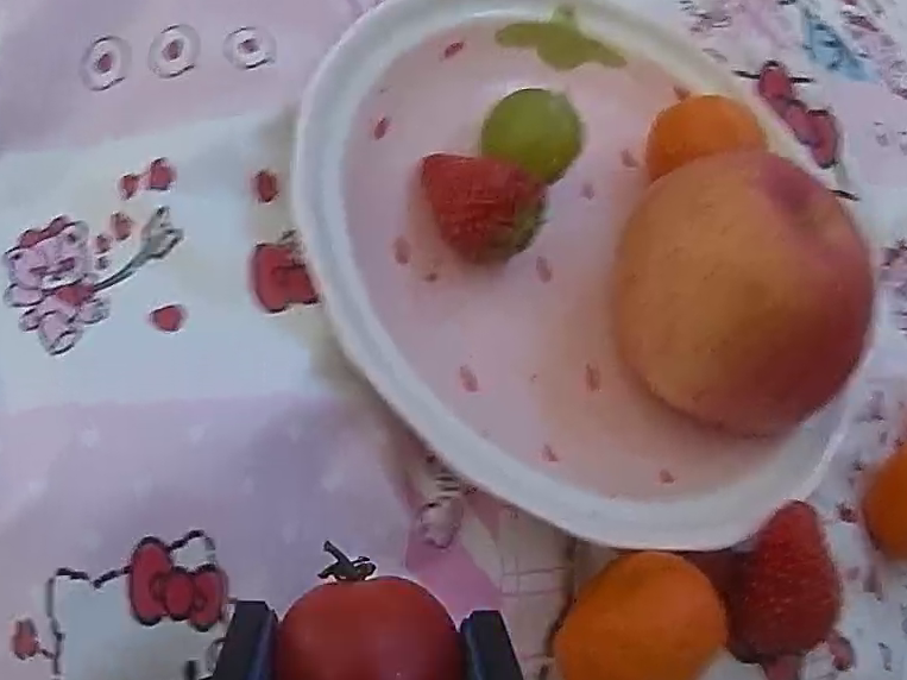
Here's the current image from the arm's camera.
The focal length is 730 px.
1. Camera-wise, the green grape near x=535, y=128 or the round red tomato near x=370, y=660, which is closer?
It's the round red tomato.
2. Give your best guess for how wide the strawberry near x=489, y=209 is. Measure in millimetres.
The strawberry near x=489, y=209: about 32 millimetres.
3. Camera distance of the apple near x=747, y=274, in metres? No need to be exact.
The depth is 0.16 metres.
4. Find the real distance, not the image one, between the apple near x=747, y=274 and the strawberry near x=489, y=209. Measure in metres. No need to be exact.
0.07 metres or so.
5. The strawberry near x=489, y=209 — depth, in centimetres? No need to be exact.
It's about 19 centimetres away.
